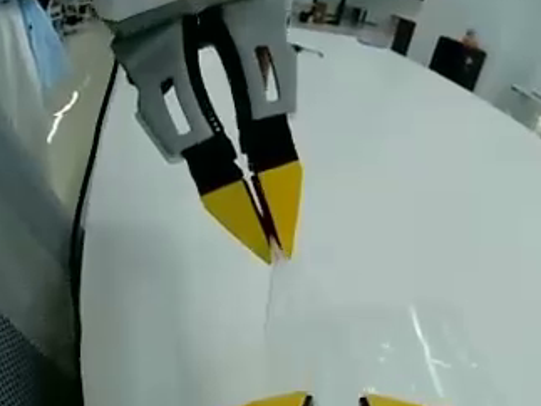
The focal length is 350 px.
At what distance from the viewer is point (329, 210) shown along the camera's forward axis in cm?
38.2

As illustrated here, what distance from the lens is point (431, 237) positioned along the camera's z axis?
0.368 m

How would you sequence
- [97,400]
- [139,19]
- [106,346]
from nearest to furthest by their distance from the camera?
[139,19] < [97,400] < [106,346]

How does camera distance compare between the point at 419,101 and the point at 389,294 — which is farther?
the point at 419,101

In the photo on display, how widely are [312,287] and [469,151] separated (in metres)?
0.510

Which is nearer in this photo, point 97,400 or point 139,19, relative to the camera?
point 139,19

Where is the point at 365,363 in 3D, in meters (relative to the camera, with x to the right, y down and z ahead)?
(0.067, 0.117, 0.234)

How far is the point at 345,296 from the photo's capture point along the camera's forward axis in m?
0.285

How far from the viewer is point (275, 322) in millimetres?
256

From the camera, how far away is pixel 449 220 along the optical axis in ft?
1.317

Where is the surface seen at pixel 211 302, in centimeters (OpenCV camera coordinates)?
(-4.7, 7.5, 26.3)

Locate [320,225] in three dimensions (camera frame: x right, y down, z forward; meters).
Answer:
(0.051, 0.023, 0.358)

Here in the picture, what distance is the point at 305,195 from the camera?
1.306ft

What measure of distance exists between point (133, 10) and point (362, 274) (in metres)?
0.275

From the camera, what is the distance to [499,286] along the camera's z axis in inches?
12.41

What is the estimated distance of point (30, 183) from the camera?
284 millimetres

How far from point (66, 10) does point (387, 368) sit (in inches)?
240.76

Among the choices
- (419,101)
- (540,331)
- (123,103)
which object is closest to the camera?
(540,331)

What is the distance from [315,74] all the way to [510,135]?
0.560 metres

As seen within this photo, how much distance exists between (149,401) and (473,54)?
2533mm

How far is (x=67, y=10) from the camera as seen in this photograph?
427.8 centimetres

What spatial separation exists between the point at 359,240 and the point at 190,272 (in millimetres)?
169

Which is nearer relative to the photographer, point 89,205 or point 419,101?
point 89,205
